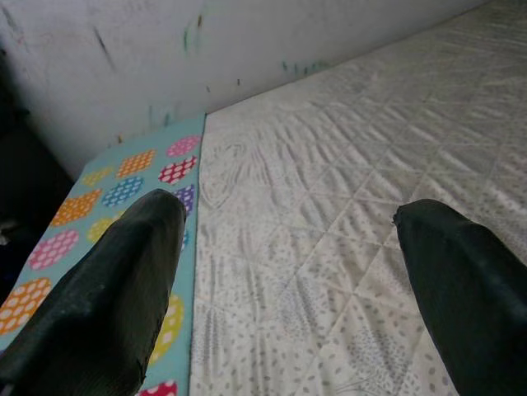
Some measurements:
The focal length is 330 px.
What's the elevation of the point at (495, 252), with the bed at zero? Its height is 344 mm.
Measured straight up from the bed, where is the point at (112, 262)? It's 370 mm up.
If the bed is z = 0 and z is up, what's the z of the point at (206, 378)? Its height is 0 mm.
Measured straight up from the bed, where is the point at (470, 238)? Its height is 344 mm.
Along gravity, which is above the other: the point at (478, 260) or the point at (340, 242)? It's the point at (478, 260).
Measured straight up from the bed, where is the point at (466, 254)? It's 343 mm up.
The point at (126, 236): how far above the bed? It's 370 mm up.
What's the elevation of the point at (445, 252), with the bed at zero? Its height is 339 mm.
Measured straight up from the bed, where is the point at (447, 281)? Its height is 334 mm.
